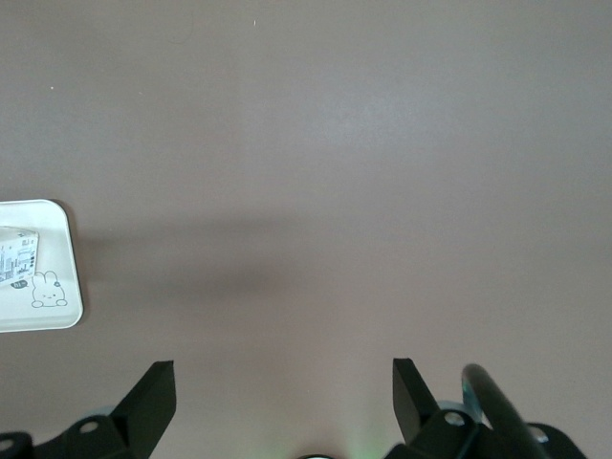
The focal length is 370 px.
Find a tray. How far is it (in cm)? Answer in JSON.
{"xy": [43, 301], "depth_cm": 62.3}
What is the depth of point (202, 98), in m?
0.573
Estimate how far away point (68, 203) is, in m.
0.598
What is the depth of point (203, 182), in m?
0.596
